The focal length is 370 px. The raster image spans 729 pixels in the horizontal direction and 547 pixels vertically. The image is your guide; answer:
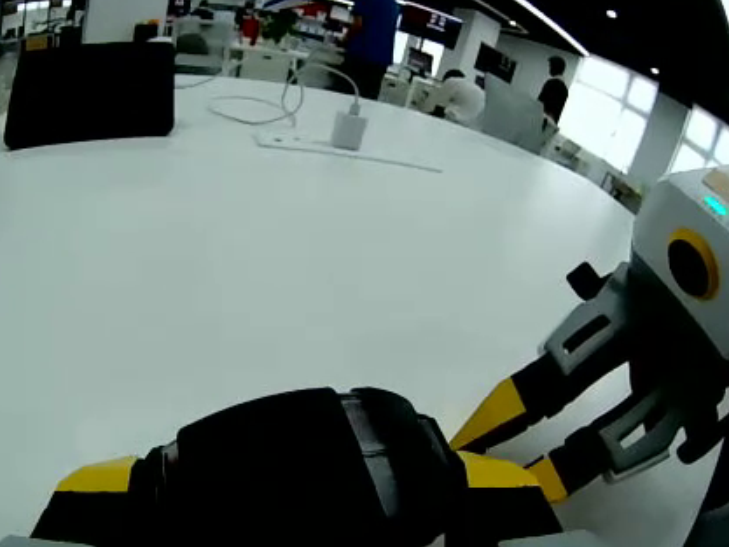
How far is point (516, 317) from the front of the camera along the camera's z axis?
0.292 metres

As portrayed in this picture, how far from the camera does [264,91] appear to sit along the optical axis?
748mm

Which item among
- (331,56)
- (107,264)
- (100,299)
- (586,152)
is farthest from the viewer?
(586,152)

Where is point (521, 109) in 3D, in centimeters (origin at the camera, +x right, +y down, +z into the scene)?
(93.4, -93.8, 187.1)

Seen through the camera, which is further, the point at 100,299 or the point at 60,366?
the point at 100,299

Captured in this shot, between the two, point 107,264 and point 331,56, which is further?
point 331,56

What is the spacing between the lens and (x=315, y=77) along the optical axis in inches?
119.64

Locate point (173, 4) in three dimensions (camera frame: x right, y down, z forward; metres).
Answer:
(-2.624, -4.021, 3.876)

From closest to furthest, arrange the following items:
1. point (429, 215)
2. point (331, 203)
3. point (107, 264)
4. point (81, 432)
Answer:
1. point (81, 432)
2. point (107, 264)
3. point (331, 203)
4. point (429, 215)

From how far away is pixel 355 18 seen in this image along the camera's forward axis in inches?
90.92

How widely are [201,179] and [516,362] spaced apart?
31.0cm

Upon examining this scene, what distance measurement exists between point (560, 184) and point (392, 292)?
0.927 metres

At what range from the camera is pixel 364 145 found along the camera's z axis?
1.849ft

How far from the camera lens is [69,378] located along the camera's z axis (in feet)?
0.417

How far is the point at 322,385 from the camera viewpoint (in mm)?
180

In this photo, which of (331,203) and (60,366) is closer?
(60,366)

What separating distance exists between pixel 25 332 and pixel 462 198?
0.496 metres

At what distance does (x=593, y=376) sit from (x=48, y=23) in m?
6.395

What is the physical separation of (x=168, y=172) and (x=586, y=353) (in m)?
0.360

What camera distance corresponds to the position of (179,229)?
0.245 metres

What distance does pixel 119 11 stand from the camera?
3.109 meters

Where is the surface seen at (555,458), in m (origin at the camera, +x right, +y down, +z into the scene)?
(0.086, 0.079, 0.132)

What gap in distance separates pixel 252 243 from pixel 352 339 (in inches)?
4.14
